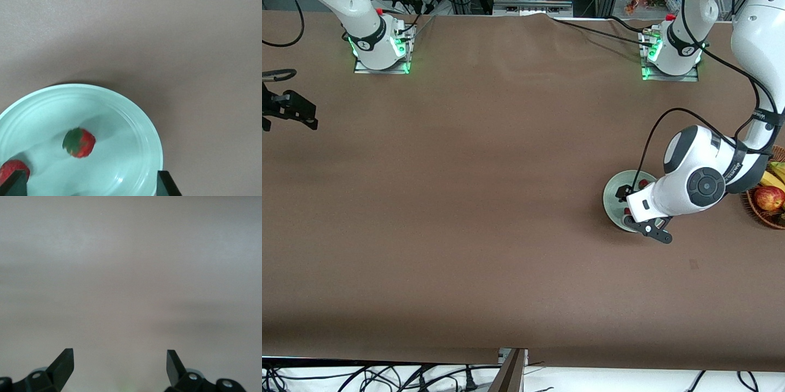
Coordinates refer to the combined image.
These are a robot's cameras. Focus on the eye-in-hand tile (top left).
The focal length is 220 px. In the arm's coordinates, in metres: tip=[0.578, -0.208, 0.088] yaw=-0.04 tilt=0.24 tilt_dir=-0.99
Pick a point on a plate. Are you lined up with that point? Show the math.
Plate: pixel (119, 106)
Spot straight below the gripper: (85, 124)
Error right in the picture ≈ 0.036 m
Error up in the picture ≈ 0.021 m
Picture right, in the arm's axes = (cos(yaw), sin(yaw)) = (cos(-0.04), sin(-0.04)) = (0.999, -0.040)
Picture up, in the arm's axes = (-sin(yaw), cos(yaw)) = (0.040, 0.999)
Move = error right × picture right + error up × picture up = 0.036 × (0.999, -0.040) + 0.021 × (0.040, 0.999) = (0.037, 0.020) m
New position = tip + move = (0.578, -0.208) + (0.037, 0.020) = (0.615, -0.188) m
Distance to move = √(0.037² + 0.020²) = 0.042 m
Lined up (within 0.02 m)? 0.042 ≥ 0.02, so no
